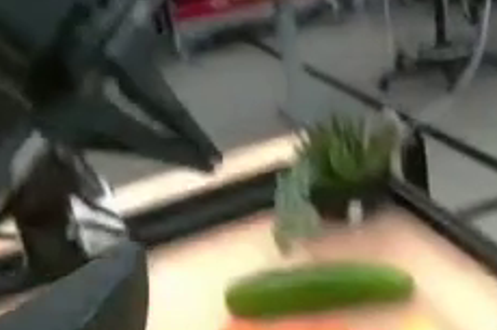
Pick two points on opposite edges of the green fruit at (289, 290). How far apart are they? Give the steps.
Physical size ≈ 16.2 cm
Edge pixels: (225, 298), (409, 276)
Size in pixels = √((409 - 225)² + (298 - 276)²) = 185 px
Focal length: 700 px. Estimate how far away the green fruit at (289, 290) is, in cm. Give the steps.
Depth = focal length · physical size / size in pixels = 700 · 16.2 / 185 = 61.3 cm
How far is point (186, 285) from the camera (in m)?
0.688
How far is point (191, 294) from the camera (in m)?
0.670
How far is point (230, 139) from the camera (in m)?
3.214
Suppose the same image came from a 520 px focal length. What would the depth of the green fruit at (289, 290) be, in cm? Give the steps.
Depth = focal length · physical size / size in pixels = 520 · 16.2 / 185 = 45.5 cm
